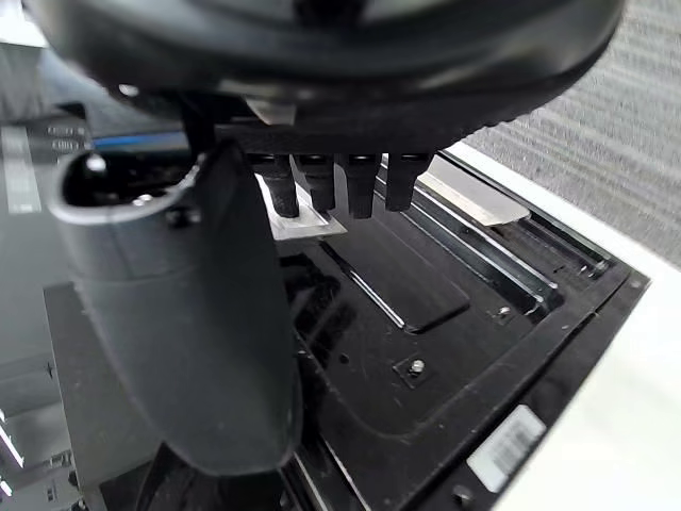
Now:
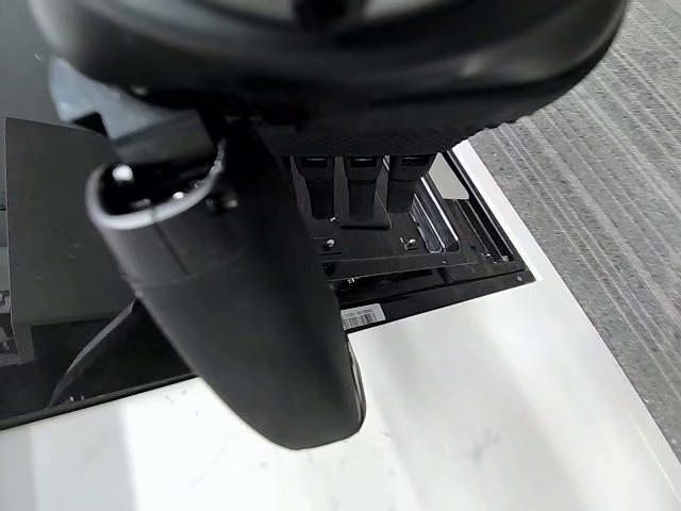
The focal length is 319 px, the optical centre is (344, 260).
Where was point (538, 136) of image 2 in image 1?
[568, 123]
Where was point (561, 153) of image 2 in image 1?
[603, 130]
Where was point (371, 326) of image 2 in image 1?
[534, 449]
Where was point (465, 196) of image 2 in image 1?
[523, 214]
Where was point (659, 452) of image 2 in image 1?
out of view
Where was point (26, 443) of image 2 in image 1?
out of view
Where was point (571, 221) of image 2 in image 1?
[652, 197]
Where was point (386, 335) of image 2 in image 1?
[562, 459]
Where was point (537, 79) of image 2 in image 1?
on the gripper
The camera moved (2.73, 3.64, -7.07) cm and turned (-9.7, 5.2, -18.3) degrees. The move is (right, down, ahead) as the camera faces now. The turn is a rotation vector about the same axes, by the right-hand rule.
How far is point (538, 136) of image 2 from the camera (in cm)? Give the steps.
Match in image 1: (568, 123)
Lens distortion: small
Without the rotation = (568, 123) rotated by (9.7, -5.2, 18.3) degrees = (580, 142)
Disparity in x = 580 - 538 = 42 px
Pixels from centre = 580 - 344 = 236 px
Depth = (focal length * move right - pixels from centre * move ahead) / disparity = (319 * 2.73 - 236 * (-7.07)) / 42 = (870.87 - (-1668.52)) / 42 = 2539.39 / 42 = 60.5 cm
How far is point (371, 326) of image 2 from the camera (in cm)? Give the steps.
Match in image 1: (534, 449)
Lens distortion: small
Without the rotation = (534, 449) rotated by (9.7, -5.2, 18.3) degrees = (431, 416)
Disparity in y = 416 - 326 = 90 px
Pixels from centre = 416 - 260 = 156 px
Depth = (focal length * move down - pixels from centre * move ahead) / disparity = (319 * 3.64 - 156 * (-7.07)) / 90 = (1161.16 - (-1102.92)) / 90 = 2264.08 / 90 = 25.2 cm
